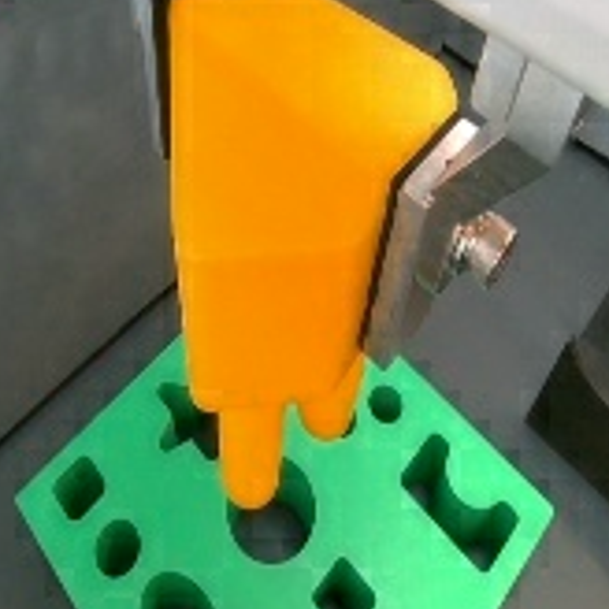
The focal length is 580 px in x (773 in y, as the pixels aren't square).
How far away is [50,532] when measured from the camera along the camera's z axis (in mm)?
324

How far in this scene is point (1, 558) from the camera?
0.363m

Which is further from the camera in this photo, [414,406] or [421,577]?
[414,406]

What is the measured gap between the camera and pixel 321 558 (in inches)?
12.97

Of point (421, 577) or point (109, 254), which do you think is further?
point (109, 254)

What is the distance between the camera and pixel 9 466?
394 millimetres

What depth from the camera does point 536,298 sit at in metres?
0.497

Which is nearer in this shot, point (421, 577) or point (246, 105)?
point (246, 105)

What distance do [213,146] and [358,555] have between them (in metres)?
0.256

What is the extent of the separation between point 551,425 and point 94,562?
0.314 meters

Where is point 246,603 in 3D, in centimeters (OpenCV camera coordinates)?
(-3.2, 12.4, 31.4)

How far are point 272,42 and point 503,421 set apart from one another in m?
0.363

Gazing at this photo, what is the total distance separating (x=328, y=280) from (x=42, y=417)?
0.364 meters

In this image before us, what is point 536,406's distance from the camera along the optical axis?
428 millimetres

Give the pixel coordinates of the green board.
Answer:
[298,544]

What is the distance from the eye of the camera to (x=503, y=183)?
0.105 meters

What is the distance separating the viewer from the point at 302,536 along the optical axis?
0.383 metres

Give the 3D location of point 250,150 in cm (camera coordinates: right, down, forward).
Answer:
(-1.1, -2.3, 11.8)
